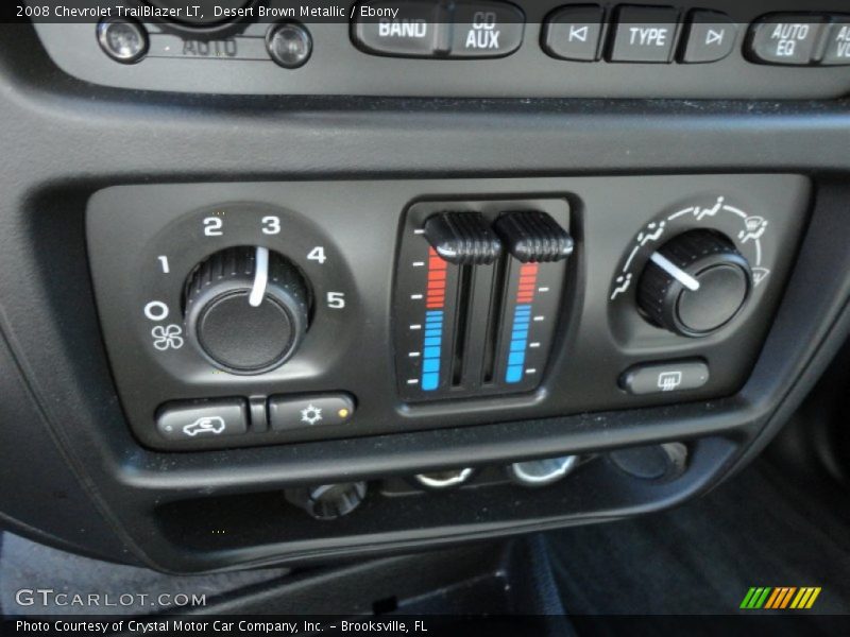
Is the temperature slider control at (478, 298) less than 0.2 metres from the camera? no
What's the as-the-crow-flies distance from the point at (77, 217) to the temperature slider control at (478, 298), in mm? about 127 millimetres
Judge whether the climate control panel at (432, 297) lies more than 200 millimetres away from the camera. yes
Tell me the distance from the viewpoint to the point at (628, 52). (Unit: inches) about 13.1 inches
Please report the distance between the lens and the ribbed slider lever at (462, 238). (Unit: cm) about 33.9 centimetres
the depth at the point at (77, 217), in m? about 0.328 metres
